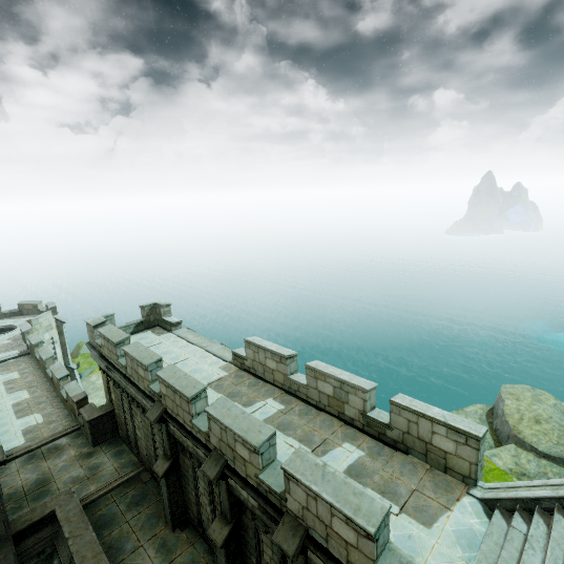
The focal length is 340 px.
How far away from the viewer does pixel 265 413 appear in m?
11.3

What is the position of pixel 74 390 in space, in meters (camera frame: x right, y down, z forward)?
(-11.37, 5.96, 19.14)

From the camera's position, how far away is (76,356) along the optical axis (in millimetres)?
47026

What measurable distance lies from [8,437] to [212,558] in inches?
549

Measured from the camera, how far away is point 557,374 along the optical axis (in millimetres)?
60274

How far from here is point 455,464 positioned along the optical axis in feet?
26.9

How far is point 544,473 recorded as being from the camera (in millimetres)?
13173

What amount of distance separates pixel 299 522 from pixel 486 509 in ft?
13.5

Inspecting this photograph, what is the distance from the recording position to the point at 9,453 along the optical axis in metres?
16.9

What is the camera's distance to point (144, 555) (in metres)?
12.0

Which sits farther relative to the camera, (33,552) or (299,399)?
(33,552)

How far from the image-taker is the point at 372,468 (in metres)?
8.77

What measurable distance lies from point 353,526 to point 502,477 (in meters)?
5.18

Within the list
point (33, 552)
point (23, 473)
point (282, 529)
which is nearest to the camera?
point (282, 529)

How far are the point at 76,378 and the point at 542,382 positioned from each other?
69186 millimetres

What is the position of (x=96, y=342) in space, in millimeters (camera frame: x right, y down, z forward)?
(-8808, 2916, 16444)

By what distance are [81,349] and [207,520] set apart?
4352 cm

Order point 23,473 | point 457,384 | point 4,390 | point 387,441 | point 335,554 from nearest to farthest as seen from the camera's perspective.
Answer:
point 335,554
point 387,441
point 23,473
point 4,390
point 457,384

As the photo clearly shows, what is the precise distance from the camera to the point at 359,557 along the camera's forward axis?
6272 mm

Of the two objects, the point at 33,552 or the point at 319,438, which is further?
the point at 33,552

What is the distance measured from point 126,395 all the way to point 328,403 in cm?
961

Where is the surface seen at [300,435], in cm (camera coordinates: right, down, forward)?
(58, 451, 1009)

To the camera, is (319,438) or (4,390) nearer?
(319,438)
